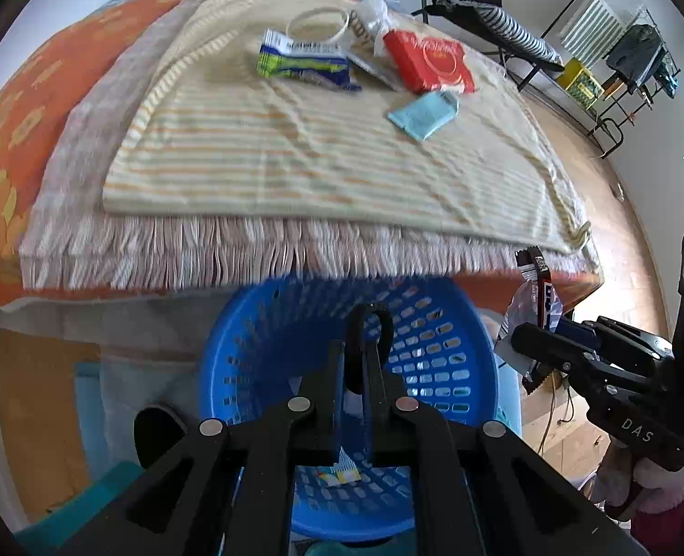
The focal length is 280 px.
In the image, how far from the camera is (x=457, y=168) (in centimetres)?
21.9

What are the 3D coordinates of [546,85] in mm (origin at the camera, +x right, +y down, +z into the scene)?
(1704, -1631, 1480)

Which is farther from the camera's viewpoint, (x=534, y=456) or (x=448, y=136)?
(x=448, y=136)

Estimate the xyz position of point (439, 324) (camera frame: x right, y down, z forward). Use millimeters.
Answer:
(101, 48, 278)

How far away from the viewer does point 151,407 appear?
1.061 ft

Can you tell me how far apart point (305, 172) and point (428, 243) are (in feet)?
0.311

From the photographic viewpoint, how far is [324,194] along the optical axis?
6.62 inches

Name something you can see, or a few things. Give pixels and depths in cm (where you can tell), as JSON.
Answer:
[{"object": "blue-and-green packet", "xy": [303, 65], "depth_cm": 18.6}, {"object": "striped blanket", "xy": [303, 170], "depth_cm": 17.0}, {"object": "red box", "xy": [427, 67], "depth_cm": 22.9}, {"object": "pale blue sleeve", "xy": [422, 113], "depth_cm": 22.0}, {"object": "small wrapper", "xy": [339, 476], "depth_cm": 24.1}, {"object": "blue basket", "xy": [267, 336]}]

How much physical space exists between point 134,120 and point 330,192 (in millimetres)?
159

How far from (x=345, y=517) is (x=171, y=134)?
32.0 cm

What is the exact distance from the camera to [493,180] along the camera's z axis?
234 mm

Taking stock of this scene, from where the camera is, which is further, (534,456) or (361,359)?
(361,359)

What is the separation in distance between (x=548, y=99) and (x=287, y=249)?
2.674m

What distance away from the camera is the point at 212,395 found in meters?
0.165

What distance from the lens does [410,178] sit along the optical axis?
0.644ft

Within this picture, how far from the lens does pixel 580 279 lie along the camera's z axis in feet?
0.860

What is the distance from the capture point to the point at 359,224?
172 mm

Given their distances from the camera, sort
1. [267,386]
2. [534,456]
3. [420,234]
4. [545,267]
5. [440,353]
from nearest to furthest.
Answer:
1. [534,456]
2. [545,267]
3. [420,234]
4. [440,353]
5. [267,386]
